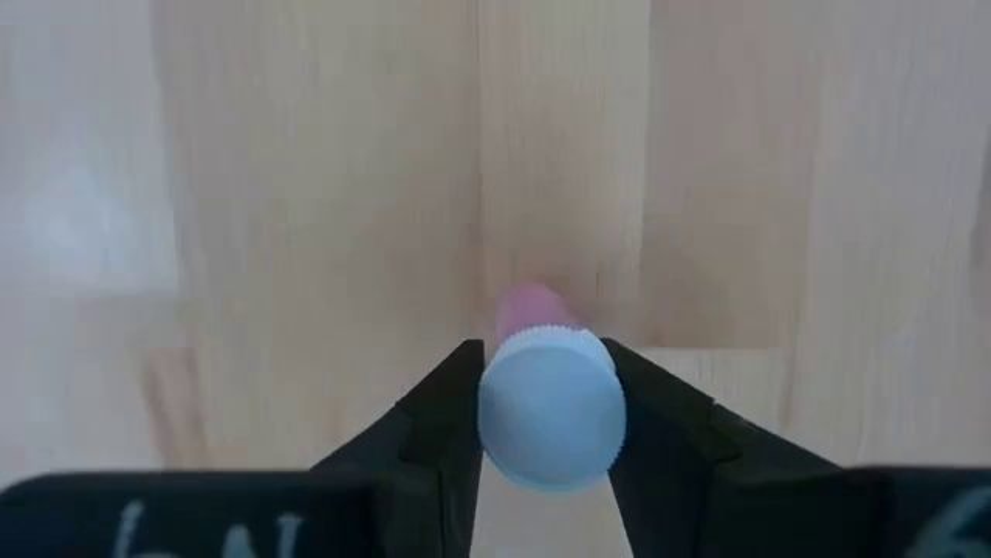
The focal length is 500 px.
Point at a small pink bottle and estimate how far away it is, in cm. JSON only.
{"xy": [545, 394], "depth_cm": 8.4}
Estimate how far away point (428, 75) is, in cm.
14.4
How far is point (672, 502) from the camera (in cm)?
7.0
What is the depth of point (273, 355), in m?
0.162
